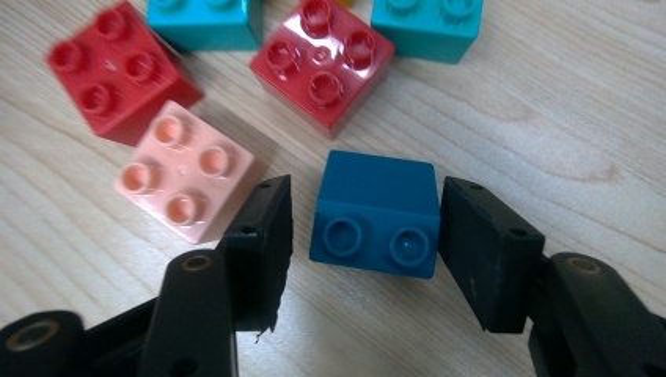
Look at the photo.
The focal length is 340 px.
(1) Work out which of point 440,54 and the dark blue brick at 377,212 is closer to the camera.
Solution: The dark blue brick at 377,212.
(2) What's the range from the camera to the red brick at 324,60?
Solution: 3.9 inches.
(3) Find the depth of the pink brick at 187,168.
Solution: 3.9 inches.
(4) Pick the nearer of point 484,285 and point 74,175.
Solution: Point 484,285.
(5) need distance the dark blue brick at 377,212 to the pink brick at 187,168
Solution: 2.2 inches.
